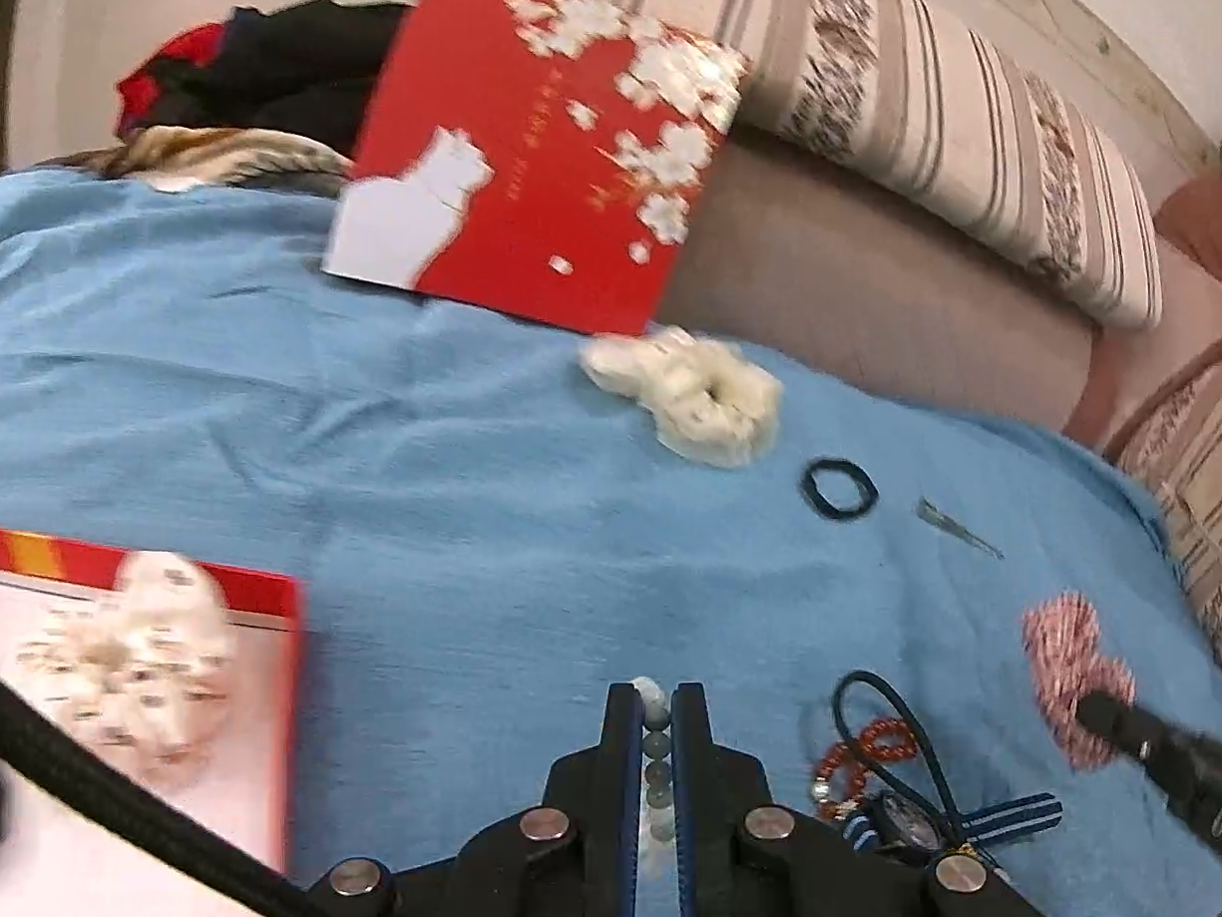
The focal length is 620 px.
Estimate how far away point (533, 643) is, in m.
0.230
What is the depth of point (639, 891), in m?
0.181
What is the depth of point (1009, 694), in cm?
31.3
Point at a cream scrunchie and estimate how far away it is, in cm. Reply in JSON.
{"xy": [714, 404], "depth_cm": 35.8}
